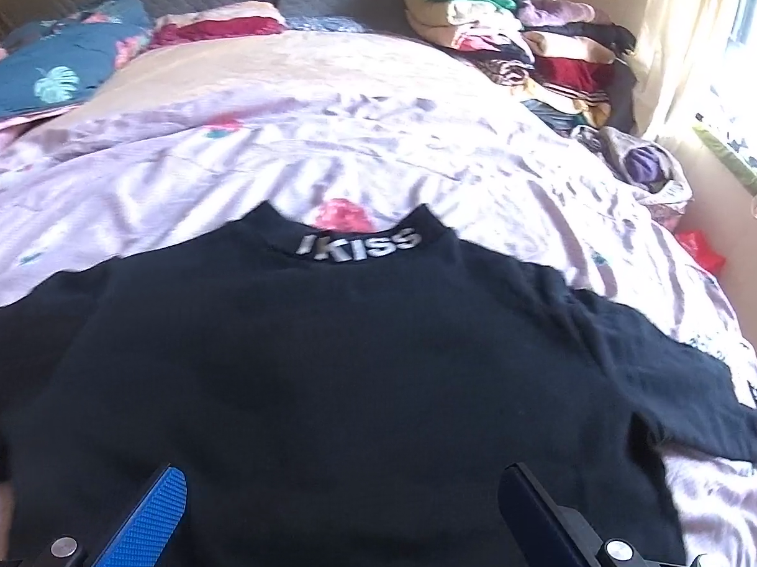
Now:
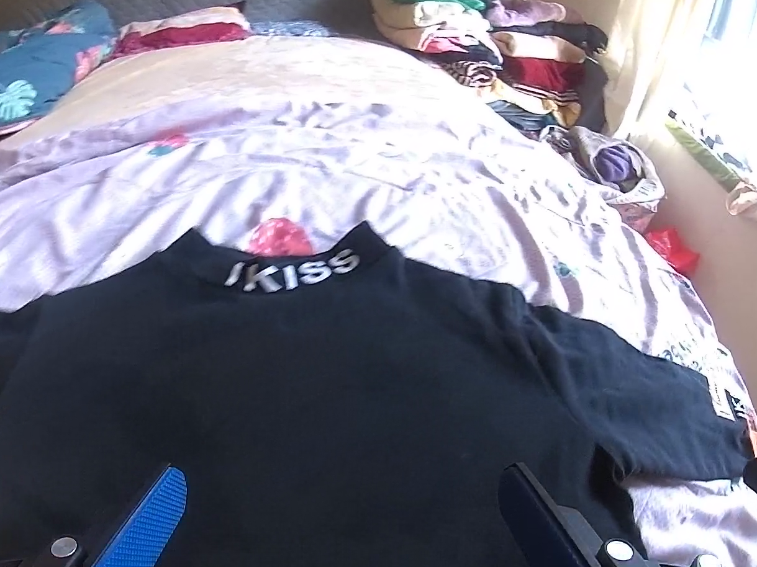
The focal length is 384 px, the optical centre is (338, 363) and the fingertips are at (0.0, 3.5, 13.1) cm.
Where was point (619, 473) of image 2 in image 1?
[653, 439]
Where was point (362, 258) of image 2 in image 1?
[423, 237]
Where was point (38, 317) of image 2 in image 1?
[108, 277]
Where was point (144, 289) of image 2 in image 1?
[219, 254]
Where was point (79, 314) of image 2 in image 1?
[152, 275]
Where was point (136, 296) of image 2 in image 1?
[212, 261]
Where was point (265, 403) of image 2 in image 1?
[341, 359]
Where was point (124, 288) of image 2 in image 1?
[199, 253]
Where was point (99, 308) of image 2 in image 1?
[174, 269]
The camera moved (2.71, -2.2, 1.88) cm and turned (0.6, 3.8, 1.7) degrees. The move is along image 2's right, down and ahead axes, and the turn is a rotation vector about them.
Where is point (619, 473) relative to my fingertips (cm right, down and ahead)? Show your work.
In image 1: (653, 439)
Lens distortion: too large to triangulate
Depth by eye ≈ 18.8 cm
Right of the camera ≈ 17.8 cm
Down from the camera ≈ 7.0 cm
From the fingertips = (right, down, depth) - fingertips = (17.8, 7.0, 18.8) - (0.0, 3.5, 13.1) = (17.8, 3.5, 5.7) cm
Between the fingers? no
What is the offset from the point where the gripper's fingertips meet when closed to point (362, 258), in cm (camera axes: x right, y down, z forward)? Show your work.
In image 1: (423, 237)
Lens distortion: too large to triangulate
Depth by eye ≈ 27.3 cm
Right of the camera ≈ 1.8 cm
Down from the camera ≈ -7.7 cm
From the fingertips = (right, down, depth) - fingertips = (1.8, -7.7, 27.3) - (0.0, 3.5, 13.1) = (1.8, -11.2, 14.2) cm
Between the fingers? no
